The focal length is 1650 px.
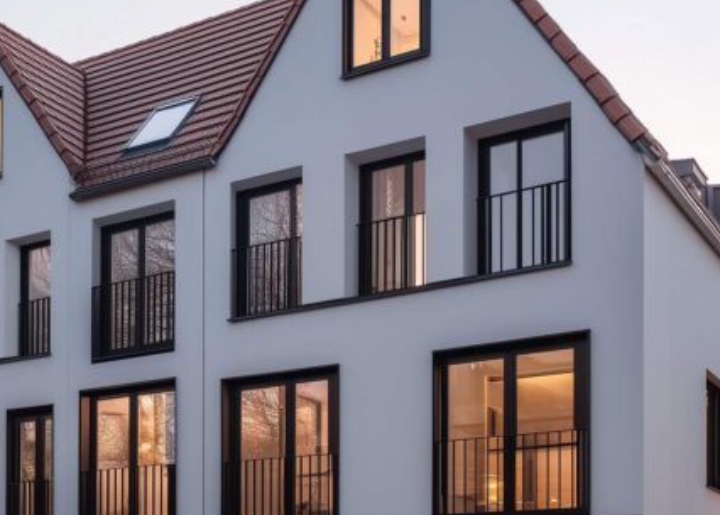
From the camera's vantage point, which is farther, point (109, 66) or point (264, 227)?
point (109, 66)

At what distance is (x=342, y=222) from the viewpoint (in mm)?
22409

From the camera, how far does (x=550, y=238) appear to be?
819 inches

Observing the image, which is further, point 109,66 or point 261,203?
point 109,66

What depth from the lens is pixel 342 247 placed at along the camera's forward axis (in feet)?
73.6

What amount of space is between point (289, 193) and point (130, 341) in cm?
364

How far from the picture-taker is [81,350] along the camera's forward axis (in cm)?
2525

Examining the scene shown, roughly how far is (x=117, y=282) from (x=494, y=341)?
23.3ft

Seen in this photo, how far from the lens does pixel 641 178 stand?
19.8 meters

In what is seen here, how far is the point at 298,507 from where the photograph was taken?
22441 millimetres

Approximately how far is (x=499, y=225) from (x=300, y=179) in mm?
3300

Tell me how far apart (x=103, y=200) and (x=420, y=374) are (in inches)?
262

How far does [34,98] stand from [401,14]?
7226mm

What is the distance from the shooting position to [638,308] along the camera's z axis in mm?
19681

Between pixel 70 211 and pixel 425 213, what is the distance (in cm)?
668

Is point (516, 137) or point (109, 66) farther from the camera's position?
point (109, 66)

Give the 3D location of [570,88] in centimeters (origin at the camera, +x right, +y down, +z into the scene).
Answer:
(261, -210, 2063)

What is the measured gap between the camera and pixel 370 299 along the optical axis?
2188 centimetres

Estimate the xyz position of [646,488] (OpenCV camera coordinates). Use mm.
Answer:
(3357, 2719, 19484)

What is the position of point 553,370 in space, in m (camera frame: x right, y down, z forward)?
(2.37, 1.39, 20.38)

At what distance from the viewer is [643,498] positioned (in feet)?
63.6
